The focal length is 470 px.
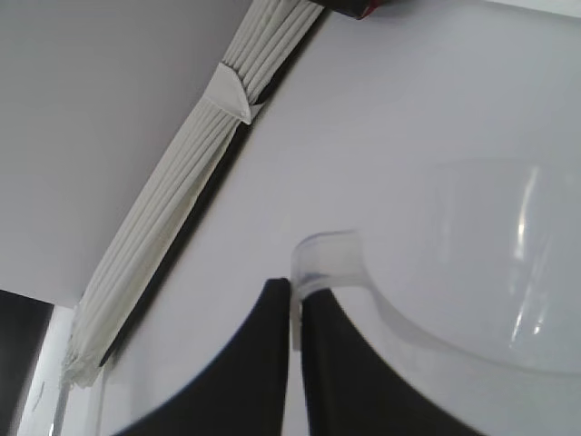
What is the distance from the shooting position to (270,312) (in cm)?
10.0

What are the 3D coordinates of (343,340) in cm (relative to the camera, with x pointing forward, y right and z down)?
(8.9, 0.9, 2.5)

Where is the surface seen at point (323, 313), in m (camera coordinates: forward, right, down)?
(0.099, 0.006, 0.023)

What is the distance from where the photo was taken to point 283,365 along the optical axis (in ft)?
0.279

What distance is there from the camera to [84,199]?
1204mm

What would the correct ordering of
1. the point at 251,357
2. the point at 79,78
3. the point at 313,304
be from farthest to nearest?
the point at 79,78 → the point at 313,304 → the point at 251,357

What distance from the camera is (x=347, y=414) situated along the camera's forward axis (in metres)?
0.065

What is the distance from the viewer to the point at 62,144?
114.3 centimetres

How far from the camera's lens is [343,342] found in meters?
0.088

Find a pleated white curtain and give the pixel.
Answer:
(182, 208)

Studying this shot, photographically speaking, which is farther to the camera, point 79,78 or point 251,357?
point 79,78

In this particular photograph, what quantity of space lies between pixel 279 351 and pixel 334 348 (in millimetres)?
10

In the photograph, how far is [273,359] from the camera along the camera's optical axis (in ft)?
0.271

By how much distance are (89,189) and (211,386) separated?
124.7 cm

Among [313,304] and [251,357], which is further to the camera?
[313,304]

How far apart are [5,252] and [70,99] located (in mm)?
397

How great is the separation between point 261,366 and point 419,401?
0.026 metres

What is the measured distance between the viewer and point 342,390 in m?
0.072
